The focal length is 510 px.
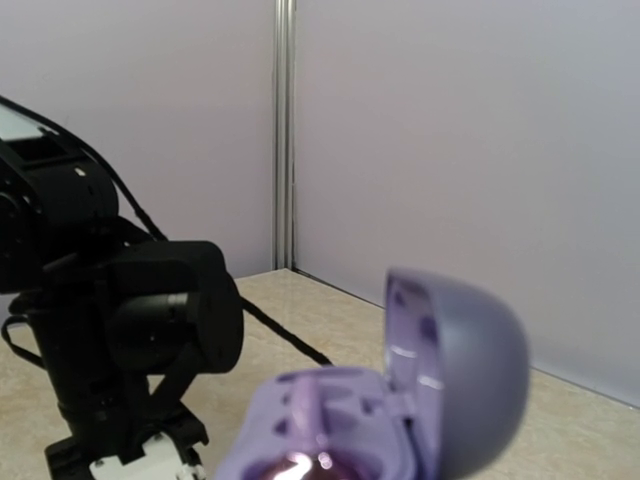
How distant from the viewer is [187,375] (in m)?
0.250

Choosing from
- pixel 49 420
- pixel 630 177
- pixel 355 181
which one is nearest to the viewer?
pixel 49 420

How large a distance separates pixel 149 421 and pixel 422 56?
25.07 inches

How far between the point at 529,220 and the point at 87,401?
1.839 feet

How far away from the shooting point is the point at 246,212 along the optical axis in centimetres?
99.3

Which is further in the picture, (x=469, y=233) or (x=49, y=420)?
(x=469, y=233)

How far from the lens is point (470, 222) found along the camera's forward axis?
708 millimetres

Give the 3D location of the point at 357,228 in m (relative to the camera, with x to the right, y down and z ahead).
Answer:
(0.074, -0.021, 0.889)

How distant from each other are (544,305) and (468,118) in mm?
275

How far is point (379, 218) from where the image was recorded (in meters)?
0.846

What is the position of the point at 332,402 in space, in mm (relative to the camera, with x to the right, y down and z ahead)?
(3, 28, 85)

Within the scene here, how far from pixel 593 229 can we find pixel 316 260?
1.772 ft

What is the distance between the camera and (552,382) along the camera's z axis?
22.87 inches

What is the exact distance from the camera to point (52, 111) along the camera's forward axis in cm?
71.8

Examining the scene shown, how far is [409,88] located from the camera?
757mm

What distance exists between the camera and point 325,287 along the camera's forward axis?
90.8 cm
